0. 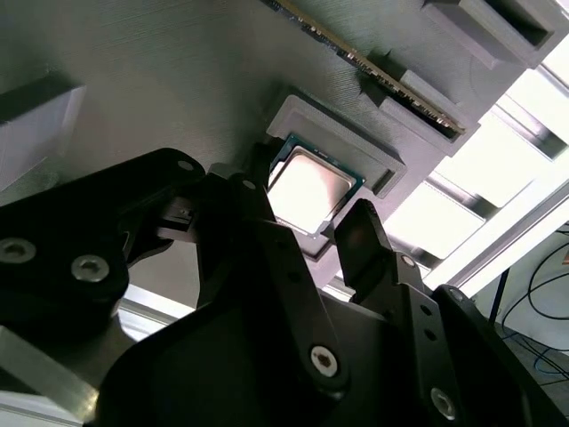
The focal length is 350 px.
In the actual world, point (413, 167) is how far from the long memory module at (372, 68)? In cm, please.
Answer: Approximately 6.1 cm.
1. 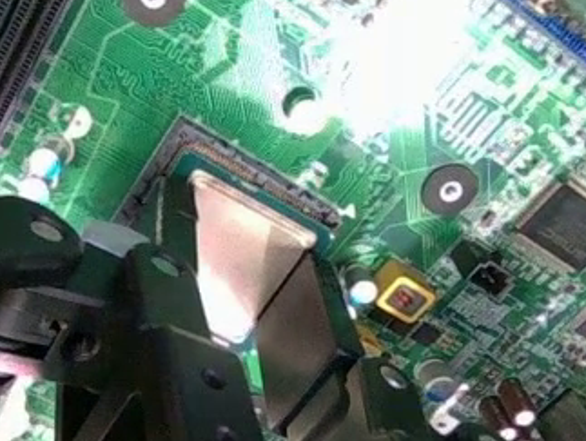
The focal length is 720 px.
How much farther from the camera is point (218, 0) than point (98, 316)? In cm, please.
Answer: Approximately 3.5 cm.
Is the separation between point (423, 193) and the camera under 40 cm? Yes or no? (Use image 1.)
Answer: Yes.
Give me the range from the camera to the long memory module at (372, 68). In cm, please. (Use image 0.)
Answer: Approximately 10.8 cm.
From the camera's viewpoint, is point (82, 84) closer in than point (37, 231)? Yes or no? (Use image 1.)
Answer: No.
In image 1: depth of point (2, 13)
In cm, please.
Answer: Approximately 13.1 cm.
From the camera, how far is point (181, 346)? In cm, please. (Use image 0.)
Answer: Approximately 6.2 cm.
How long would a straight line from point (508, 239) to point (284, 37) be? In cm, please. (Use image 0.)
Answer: Approximately 15.7 cm.
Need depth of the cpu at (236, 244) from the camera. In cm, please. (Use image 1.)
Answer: Approximately 15.4 cm.
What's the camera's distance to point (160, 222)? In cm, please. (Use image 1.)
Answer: Approximately 12.9 cm.
